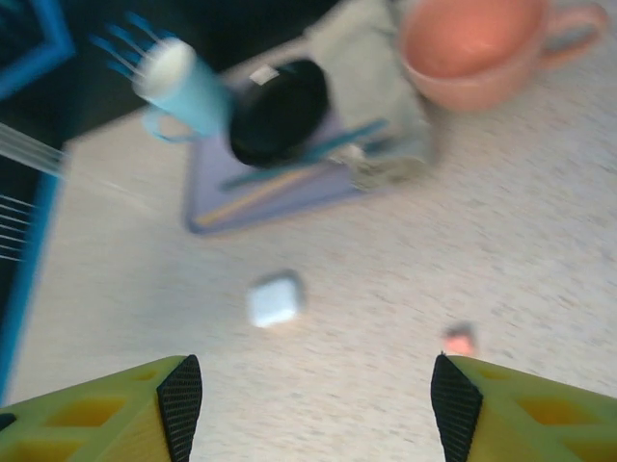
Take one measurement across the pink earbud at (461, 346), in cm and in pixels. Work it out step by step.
Actual size ≈ 2.1 cm
Opposite edges: (444, 346), (472, 346)
Apparent size = 472 - 444 = 28 px
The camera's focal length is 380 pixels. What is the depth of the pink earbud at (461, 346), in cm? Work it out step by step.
Depth = focal length * actual size / apparent size = 380 * 2.1 / 28 = 28.5 cm
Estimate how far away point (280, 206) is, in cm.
43.2
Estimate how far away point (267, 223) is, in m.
0.438
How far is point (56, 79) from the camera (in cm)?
58.3
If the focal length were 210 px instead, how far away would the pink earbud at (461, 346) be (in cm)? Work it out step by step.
Depth = focal length * actual size / apparent size = 210 * 2.1 / 28 = 15.8 cm
